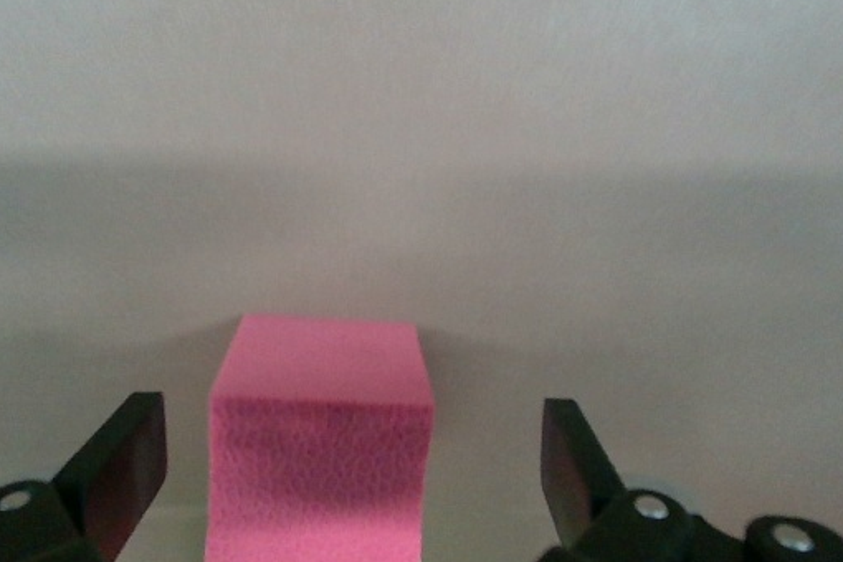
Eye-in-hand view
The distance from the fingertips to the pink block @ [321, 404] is 13 millimeters.
